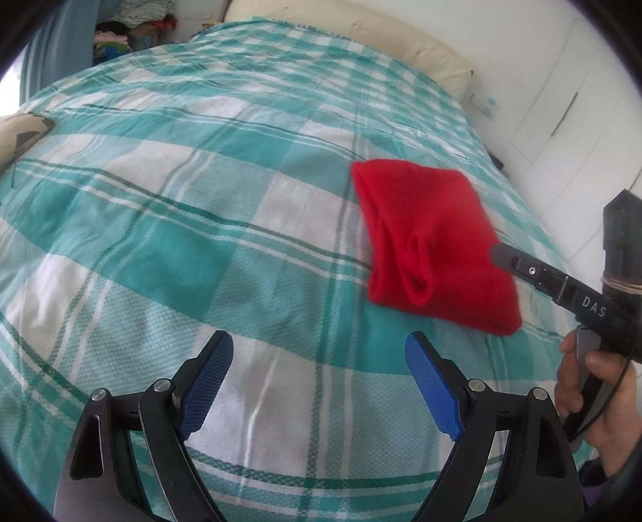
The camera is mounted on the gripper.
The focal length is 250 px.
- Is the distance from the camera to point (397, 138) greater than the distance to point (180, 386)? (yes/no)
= yes
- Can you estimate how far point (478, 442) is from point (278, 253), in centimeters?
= 17.1
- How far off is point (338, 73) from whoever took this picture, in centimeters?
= 84.2
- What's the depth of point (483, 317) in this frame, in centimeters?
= 19.3
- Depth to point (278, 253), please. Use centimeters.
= 18.7
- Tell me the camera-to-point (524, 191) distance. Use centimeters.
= 126.1
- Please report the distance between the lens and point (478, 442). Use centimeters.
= 4.4
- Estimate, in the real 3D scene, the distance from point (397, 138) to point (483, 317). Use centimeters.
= 37.6
